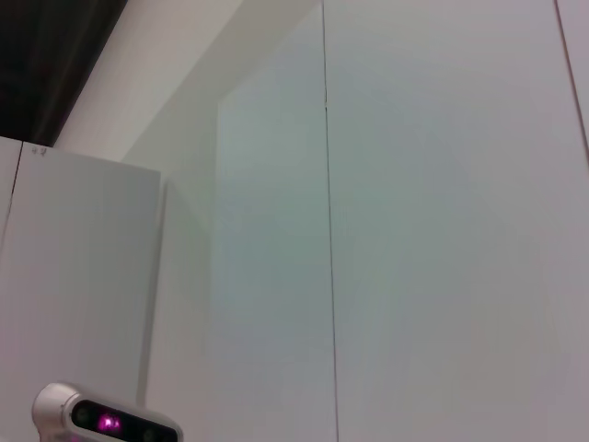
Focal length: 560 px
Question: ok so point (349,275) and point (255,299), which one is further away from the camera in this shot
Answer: Point (255,299)

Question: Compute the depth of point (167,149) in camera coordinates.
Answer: 66.8 inches

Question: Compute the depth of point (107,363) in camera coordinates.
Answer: 56.9 inches

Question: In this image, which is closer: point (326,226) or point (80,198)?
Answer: Point (326,226)

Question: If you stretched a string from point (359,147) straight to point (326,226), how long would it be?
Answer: 5.0 inches

